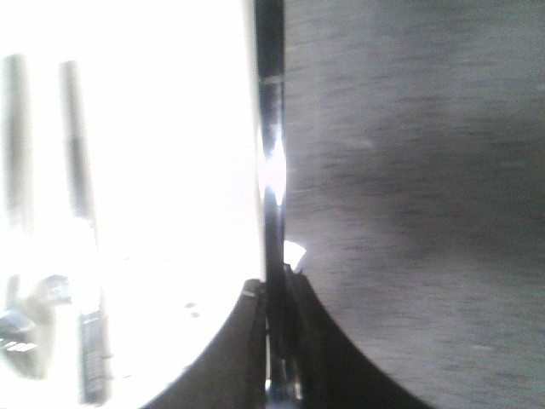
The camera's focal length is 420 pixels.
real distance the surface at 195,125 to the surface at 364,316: 13 cm
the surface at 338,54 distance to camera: 20 cm
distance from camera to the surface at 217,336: 9 cm
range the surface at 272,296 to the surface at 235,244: 11 cm
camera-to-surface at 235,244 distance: 21 cm
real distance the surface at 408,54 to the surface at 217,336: 16 cm
